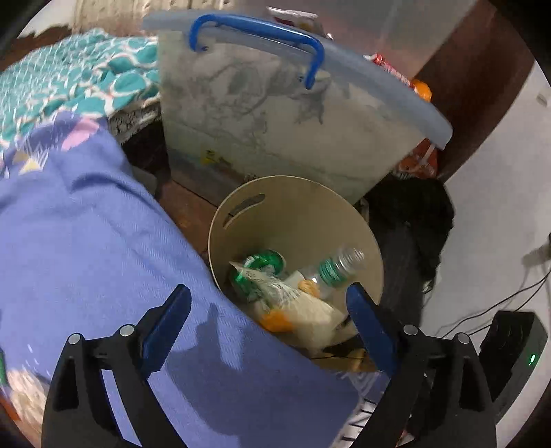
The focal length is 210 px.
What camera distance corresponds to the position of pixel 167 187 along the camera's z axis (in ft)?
1.496

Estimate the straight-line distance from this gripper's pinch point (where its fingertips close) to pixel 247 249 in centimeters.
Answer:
22.0

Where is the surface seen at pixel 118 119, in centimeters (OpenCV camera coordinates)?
(-26.9, -19.9, 26.5)

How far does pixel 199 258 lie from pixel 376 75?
0.228 m

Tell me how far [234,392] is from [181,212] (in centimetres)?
39.7

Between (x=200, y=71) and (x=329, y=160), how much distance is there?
21.2 cm

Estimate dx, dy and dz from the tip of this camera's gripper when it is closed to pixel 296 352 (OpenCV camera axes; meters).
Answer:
(0.022, 0.062, 0.019)

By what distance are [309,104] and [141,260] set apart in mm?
227

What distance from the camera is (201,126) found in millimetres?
288

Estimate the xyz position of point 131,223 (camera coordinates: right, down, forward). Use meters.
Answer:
(-0.127, -0.008, 0.163)

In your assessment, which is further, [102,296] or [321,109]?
[321,109]

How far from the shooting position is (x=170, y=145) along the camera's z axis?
1.199ft

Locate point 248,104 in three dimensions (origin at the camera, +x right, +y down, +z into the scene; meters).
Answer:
(-0.027, -0.158, 0.228)

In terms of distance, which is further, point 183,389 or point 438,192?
point 438,192

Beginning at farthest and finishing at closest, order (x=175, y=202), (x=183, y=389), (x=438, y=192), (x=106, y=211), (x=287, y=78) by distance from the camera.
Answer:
(x=438, y=192) > (x=175, y=202) > (x=287, y=78) > (x=106, y=211) > (x=183, y=389)

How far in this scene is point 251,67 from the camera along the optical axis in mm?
187

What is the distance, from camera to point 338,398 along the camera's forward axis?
0.430 feet

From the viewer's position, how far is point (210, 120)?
27.2cm

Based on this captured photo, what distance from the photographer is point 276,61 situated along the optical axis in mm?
171

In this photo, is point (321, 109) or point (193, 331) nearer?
point (193, 331)

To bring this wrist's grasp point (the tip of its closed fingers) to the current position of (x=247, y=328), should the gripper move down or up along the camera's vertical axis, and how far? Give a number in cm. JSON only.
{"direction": "down", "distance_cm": 3.8}

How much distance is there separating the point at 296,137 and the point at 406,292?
0.549 meters

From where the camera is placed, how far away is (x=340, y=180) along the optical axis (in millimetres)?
275

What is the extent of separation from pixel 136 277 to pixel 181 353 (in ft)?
0.231

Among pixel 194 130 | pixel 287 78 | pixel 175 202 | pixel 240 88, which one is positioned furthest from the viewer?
pixel 175 202

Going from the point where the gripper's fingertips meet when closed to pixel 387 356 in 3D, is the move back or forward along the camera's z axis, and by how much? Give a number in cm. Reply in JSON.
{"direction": "back", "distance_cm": 6.8}

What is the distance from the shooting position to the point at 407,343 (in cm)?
6.0
